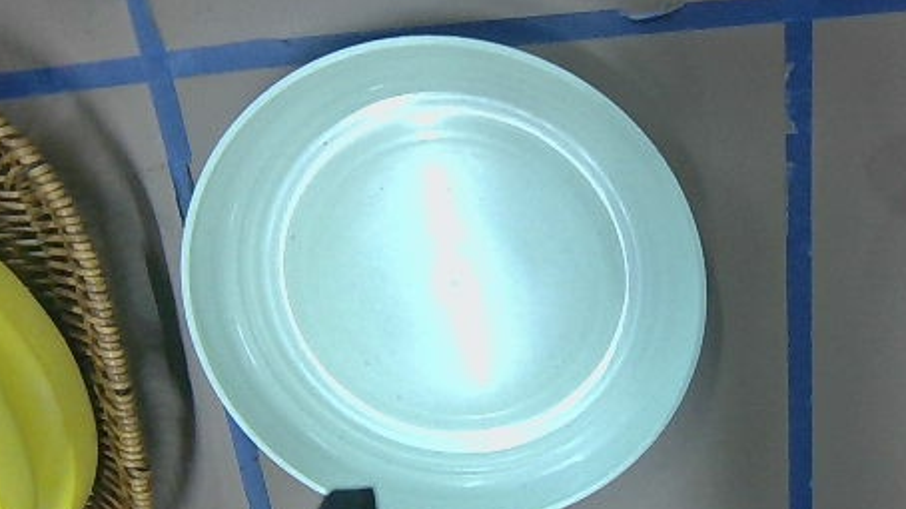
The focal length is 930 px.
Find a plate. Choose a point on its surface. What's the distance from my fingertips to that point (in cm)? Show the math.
Where the fingertips would meet: pixel (656, 507), depth ≈ 15.9 cm
Plate: pixel (444, 272), depth ≈ 36.5 cm
Ahead = object depth - fingertip depth = 36.5 - 15.9 = 20.6 cm
Right of the fingertips ≈ -6.8 cm
Down from the fingertips ≈ -4.2 cm
Distance = sqrt(ahead^2 + right^2 + down^2) = sqrt(20.6^2 + (-6.8)^2 + (-4.2)^2) = 22.1 cm
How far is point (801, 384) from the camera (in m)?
0.39
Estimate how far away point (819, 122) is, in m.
0.35
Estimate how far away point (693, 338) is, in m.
0.35
